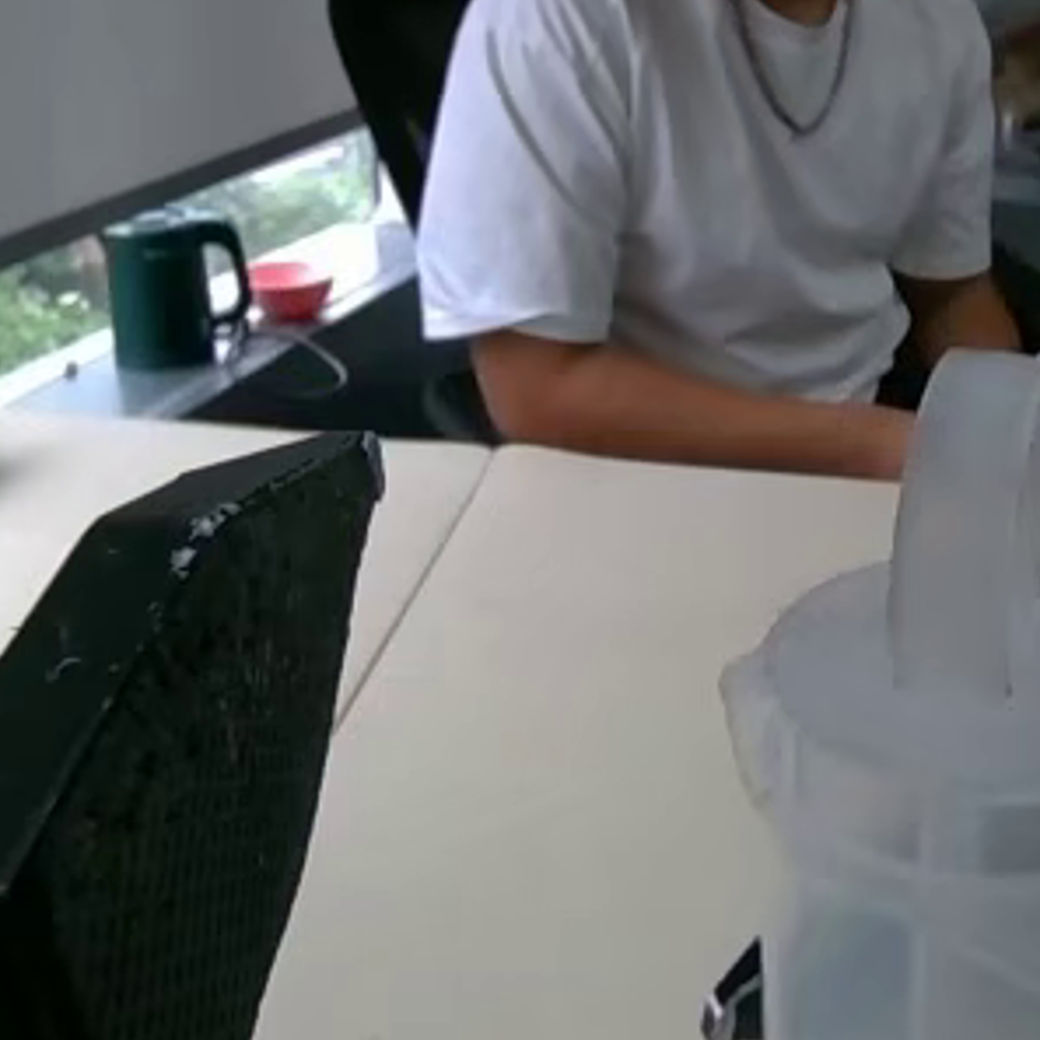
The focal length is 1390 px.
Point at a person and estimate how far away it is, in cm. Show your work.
Pixel: (726, 131)
Opposite edges: (466, 18), (970, 3)
Size in the image = √((970 - 466)² + (18 - 3)²) = 504 px
Actual size ≈ 34.9 cm
Depth = focal length · actual size / size in the image = 1390 · 34.9 / 504 = 96.3 cm
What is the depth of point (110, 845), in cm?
6.4
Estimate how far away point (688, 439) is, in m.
0.87
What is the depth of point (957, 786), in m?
0.11
